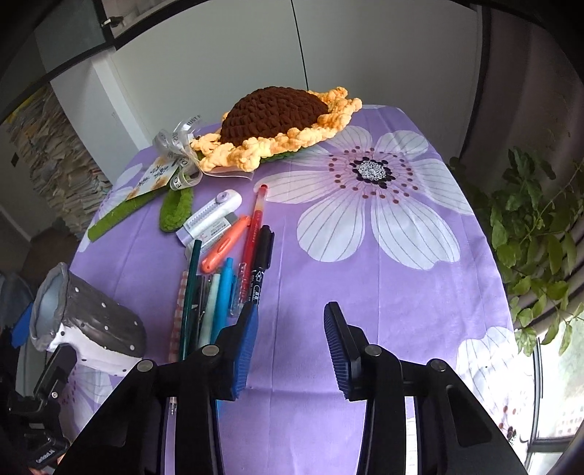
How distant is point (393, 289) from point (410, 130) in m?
0.259

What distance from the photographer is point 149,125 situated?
53.5 centimetres

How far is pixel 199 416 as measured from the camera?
4.7 centimetres

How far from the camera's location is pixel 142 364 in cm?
6.4

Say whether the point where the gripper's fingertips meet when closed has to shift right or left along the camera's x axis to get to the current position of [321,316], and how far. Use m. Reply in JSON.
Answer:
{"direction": "right", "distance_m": 0.021}

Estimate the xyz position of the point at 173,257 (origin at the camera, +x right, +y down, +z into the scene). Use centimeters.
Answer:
(-12.0, 0.8, 21.0)

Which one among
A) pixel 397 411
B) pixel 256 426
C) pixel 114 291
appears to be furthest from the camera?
pixel 114 291

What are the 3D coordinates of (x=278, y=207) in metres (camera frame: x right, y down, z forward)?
(-0.012, -0.042, 0.223)

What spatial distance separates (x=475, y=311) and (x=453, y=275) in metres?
0.037

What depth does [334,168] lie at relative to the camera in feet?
0.790

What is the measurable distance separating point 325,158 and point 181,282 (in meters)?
0.206

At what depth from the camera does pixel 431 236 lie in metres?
0.175

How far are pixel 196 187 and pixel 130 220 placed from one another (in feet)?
0.377

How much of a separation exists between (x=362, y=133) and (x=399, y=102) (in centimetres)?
38.5

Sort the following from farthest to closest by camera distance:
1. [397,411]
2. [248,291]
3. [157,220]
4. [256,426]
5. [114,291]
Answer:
1. [157,220]
2. [114,291]
3. [248,291]
4. [256,426]
5. [397,411]

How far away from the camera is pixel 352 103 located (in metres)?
0.204

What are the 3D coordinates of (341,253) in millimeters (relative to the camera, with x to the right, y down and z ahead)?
(42, 3, 183)

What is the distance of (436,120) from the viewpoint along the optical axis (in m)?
0.505

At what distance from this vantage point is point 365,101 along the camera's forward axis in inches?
19.46

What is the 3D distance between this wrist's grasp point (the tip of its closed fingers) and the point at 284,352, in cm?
4.0

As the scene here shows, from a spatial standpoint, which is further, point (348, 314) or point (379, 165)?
point (379, 165)

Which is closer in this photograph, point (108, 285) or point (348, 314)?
point (348, 314)

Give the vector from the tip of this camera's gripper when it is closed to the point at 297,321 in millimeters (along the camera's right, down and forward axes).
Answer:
(4, 16, 29)

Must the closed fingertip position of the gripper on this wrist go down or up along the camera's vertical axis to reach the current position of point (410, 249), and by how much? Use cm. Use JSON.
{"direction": "up", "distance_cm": 3.6}

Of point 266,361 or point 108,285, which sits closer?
point 266,361

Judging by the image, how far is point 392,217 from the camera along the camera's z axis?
19.3 cm

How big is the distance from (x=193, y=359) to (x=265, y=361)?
0.084m
